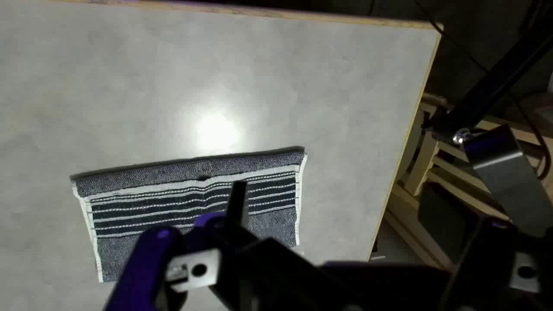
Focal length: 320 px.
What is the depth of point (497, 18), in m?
1.52
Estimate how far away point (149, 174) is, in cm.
55.5
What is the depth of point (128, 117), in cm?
51.2
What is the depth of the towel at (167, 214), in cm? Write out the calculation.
Real span ≈ 40.6 cm
Endpoints: (88, 228), (299, 193)
Span in pixels = √((299 − 88)² + (228 − 193)²) = 214 px
Distance = focal length × real span / span in pixels = 320 × 40.6 / 214 = 60.7 cm
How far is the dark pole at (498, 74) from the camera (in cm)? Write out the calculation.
Real span ≈ 3.2 cm
Endpoints: (492, 67), (511, 87)
Span in pixels = √((511 − 492)² + (87 − 67)²) = 28 px
Distance = focal length × real span / span in pixels = 320 × 3.2 / 28 = 36.6 cm
